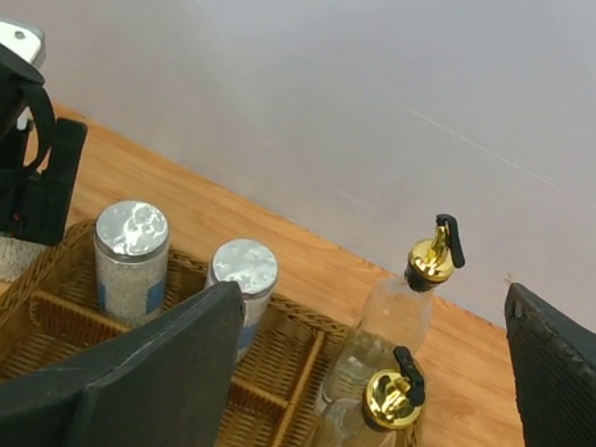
Depth-wise, which is further back, the surface at (374, 203) or the surface at (348, 80)? Answer: the surface at (374, 203)
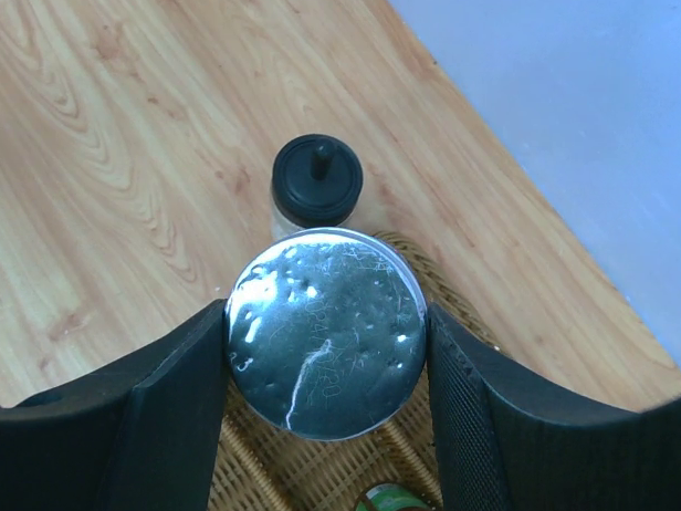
Depth-wise, which is further back, the surface at (211, 364) or the surface at (310, 461)? Answer: the surface at (211, 364)
